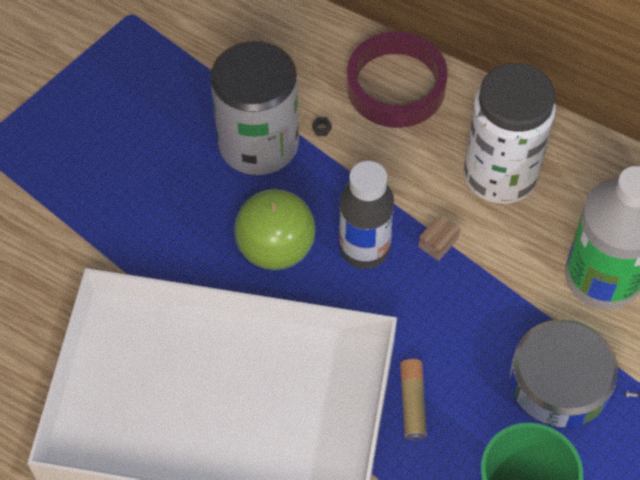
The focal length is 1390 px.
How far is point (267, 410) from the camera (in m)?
1.148
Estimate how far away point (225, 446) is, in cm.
113.3
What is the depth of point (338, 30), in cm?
134.5
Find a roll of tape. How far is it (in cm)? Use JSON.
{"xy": [400, 47], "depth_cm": 132.1}
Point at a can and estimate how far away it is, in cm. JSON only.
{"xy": [256, 107], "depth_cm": 116.9}
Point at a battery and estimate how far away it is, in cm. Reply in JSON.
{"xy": [413, 399], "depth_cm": 113.6}
